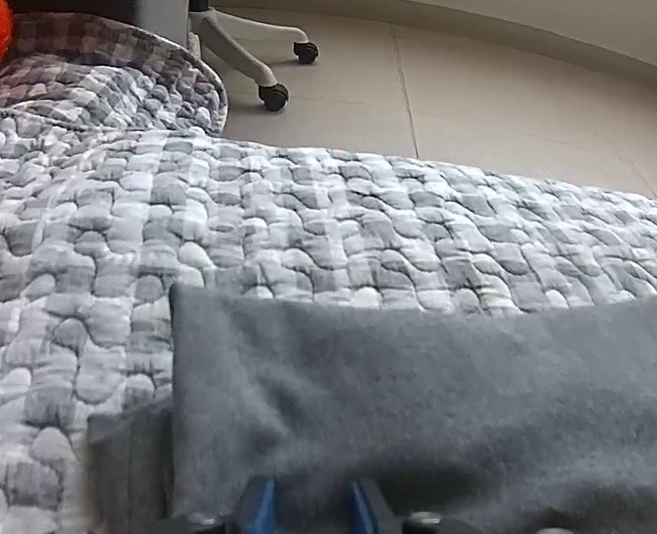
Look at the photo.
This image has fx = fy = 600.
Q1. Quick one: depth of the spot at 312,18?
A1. About 1.89 meters.

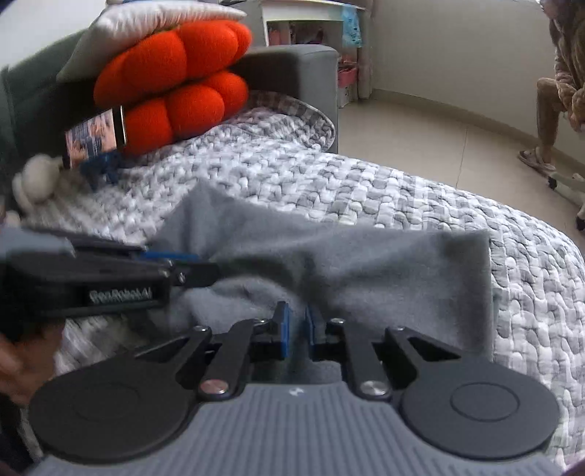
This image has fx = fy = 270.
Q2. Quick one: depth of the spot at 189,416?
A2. About 0.04 meters.

